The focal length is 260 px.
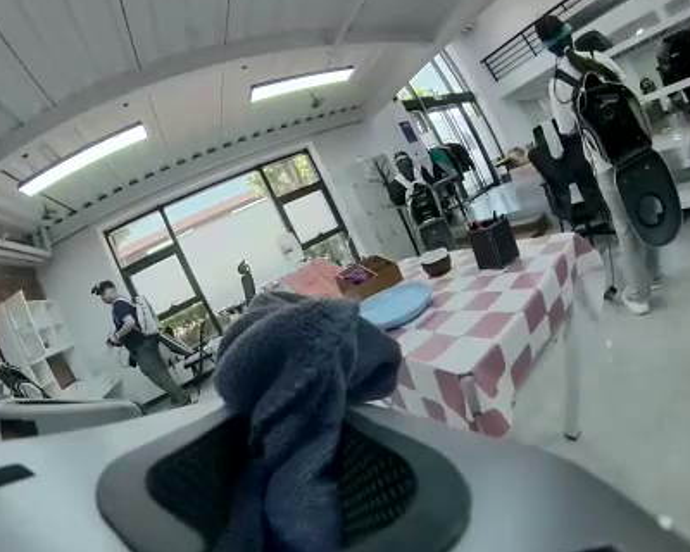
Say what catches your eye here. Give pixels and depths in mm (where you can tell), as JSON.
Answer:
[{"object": "cloth", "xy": [287, 423]}, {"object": "plate", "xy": [394, 302], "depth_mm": 798}]

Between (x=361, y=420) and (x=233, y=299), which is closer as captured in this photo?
(x=361, y=420)

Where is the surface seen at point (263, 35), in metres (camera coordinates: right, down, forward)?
(-0.620, -2.160, 1.744)

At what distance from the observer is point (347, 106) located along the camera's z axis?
13.348 ft

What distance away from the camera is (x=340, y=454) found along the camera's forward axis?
8.4 centimetres

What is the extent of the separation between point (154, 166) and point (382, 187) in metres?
3.28

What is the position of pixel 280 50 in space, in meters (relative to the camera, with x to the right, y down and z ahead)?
(-0.484, -2.023, 1.848)

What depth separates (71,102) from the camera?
107.1 centimetres

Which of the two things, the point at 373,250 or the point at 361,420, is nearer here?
the point at 361,420

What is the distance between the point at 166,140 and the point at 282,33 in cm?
175.5

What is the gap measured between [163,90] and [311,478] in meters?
2.81

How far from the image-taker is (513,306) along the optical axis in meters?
0.50

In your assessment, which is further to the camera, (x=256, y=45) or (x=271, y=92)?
(x=271, y=92)

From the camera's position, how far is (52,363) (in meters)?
1.77

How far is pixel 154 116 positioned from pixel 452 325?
9.751 feet

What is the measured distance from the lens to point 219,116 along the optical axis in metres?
2.55

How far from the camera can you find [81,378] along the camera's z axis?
2182mm

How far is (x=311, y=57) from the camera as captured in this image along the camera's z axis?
2.35 meters
